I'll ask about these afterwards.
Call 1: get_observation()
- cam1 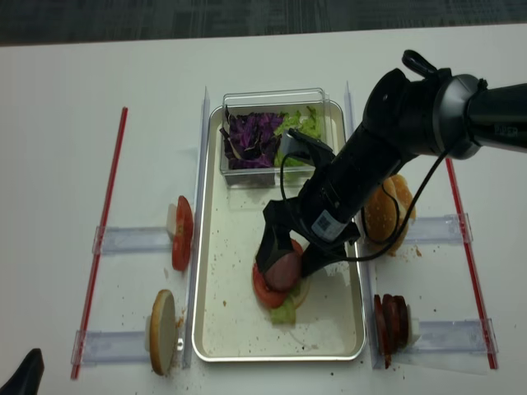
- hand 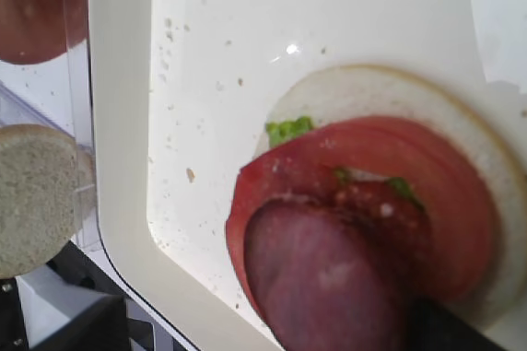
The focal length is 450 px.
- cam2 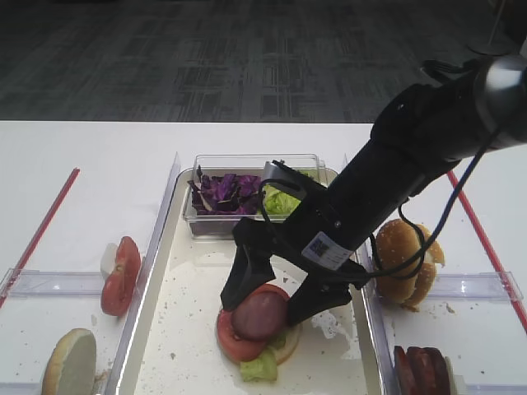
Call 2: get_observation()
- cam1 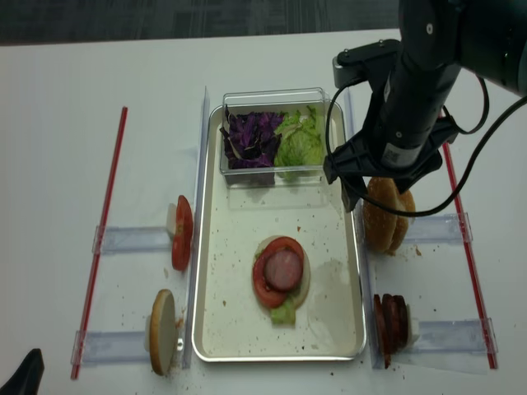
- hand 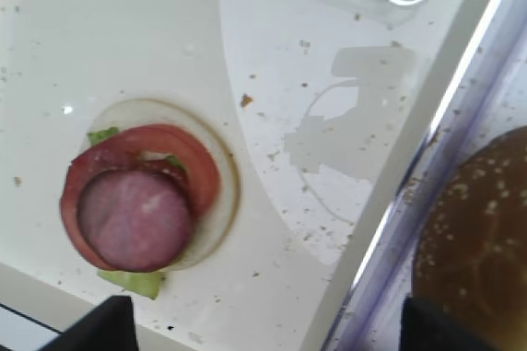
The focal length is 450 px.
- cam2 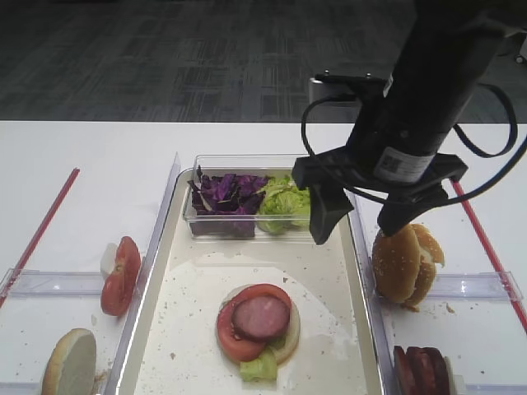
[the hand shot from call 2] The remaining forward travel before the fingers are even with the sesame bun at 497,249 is 3 centimeters.
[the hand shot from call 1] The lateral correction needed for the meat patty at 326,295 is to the right.
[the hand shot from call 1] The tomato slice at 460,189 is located 6 centimeters from the end effector's fingertips.
